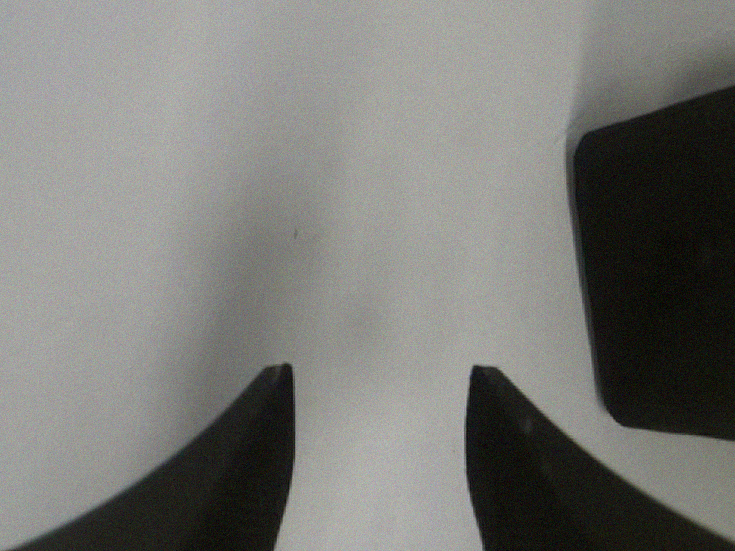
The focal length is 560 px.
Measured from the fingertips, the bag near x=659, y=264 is seven inches away.
